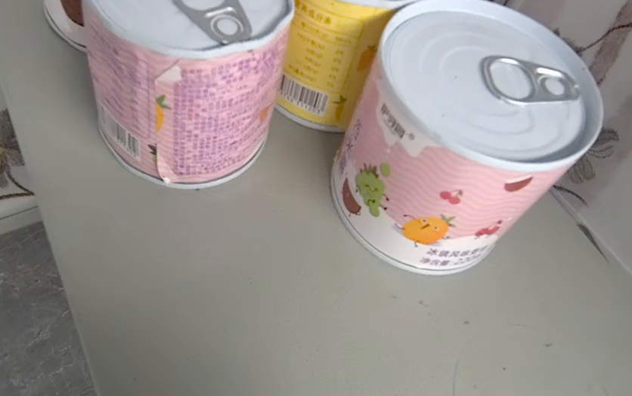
Q: Work out how far pixel <184, 26> is from the camera's viewpoint. In inches, please. No need to be exact.
A: In this image, the depth of pixel <184, 26> is roughly 6 inches.
Q: Work out how far pixel <23, 30> is from the camera's viewpoint. In inches, please. No need to be exact.
A: In this image, the depth of pixel <23, 30> is roughly 9 inches.
Q: Work out how far pixel <568, 94> is from the camera's viewpoint. In inches, please. No need to be exact.
A: In this image, the depth of pixel <568, 94> is roughly 7 inches.
Q: Work out how far pixel <368, 204> is from the camera's viewpoint. In inches, please. No need to be exact.
A: In this image, the depth of pixel <368, 204> is roughly 8 inches.
Q: Work out how far pixel <627, 254> is from the camera's viewpoint. In inches, please. No need to be exact.
A: In this image, the depth of pixel <627, 254> is roughly 31 inches.
